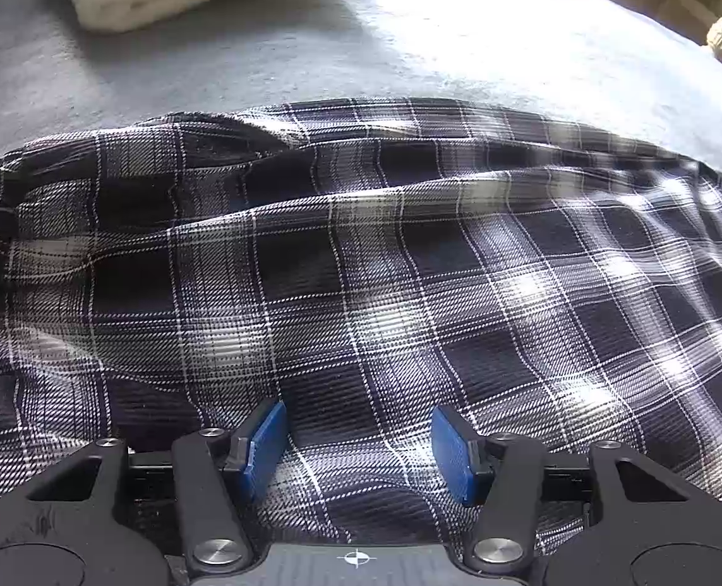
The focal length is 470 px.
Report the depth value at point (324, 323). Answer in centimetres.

About 16.0 centimetres

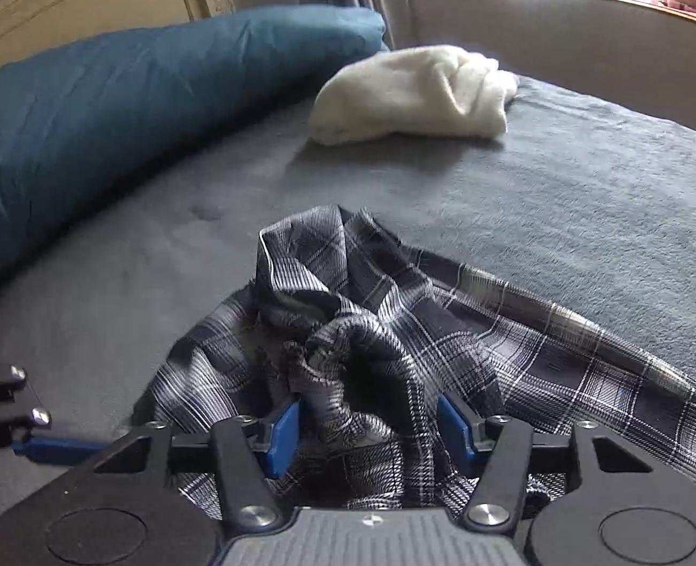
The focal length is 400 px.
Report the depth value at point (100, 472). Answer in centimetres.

About 6.3 centimetres

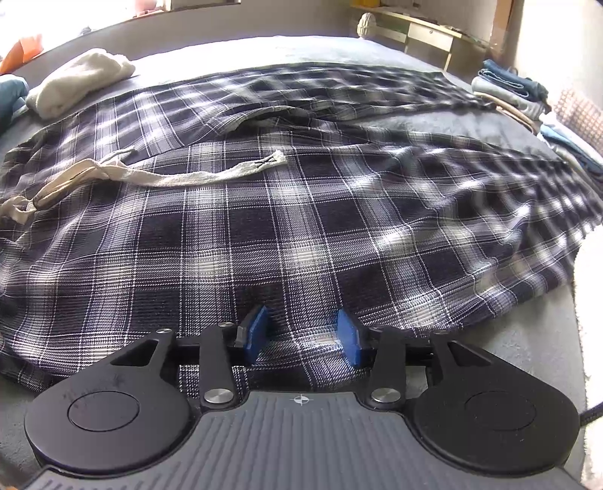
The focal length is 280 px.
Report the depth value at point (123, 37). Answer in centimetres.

About 83.4 centimetres

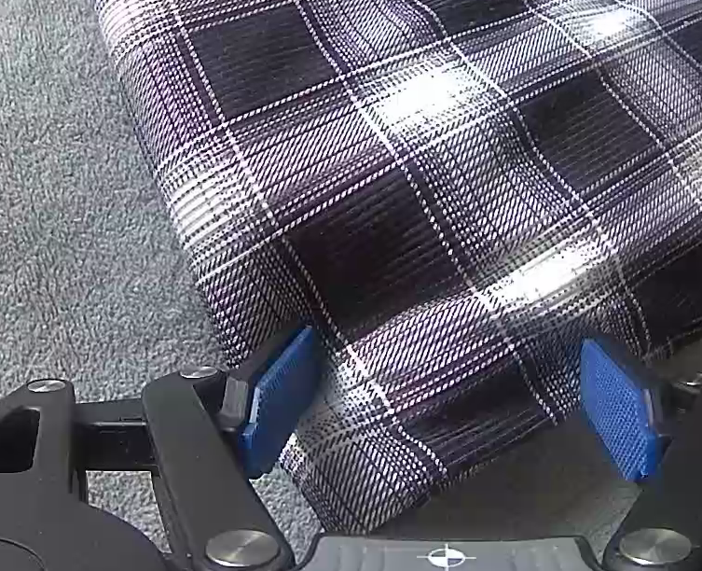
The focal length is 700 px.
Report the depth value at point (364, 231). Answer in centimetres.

About 15.3 centimetres

